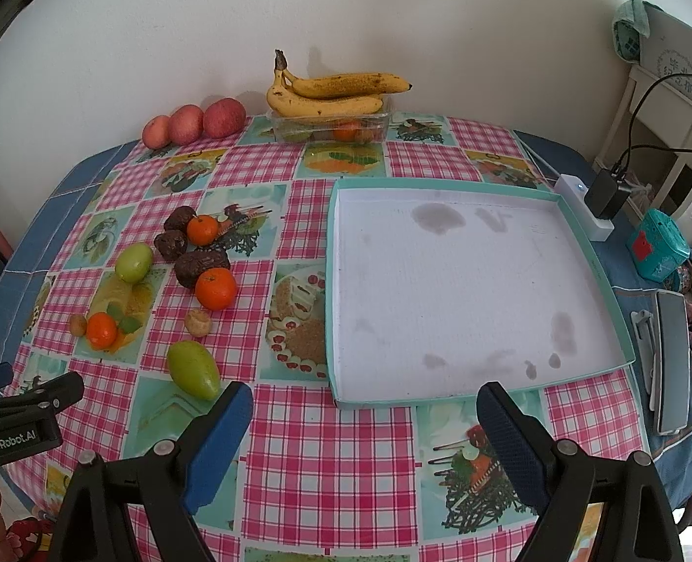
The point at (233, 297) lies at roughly 25.6 cm from the camera.
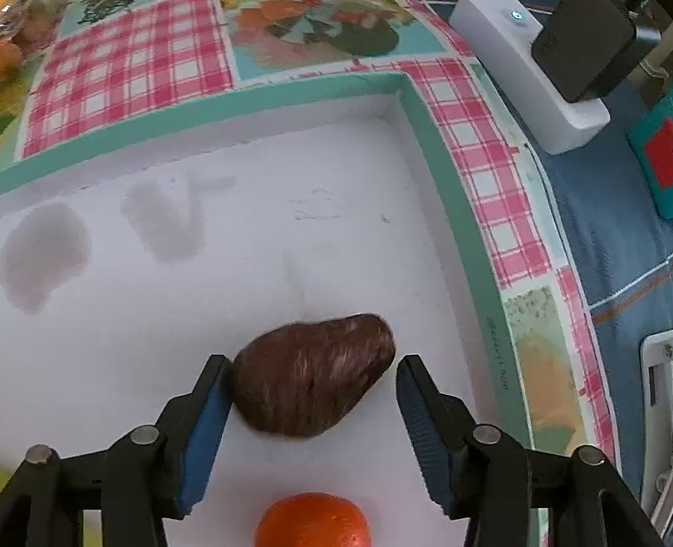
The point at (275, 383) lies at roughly 10.4 cm from the camera.
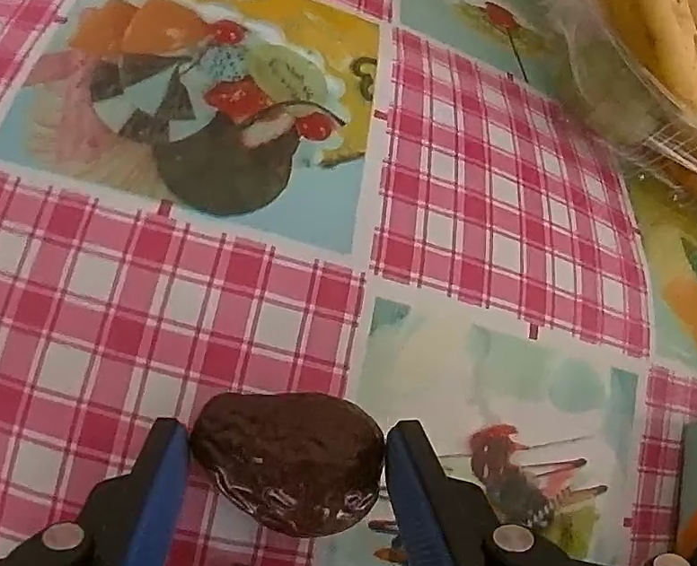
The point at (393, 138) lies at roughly 18.8 cm from the camera.
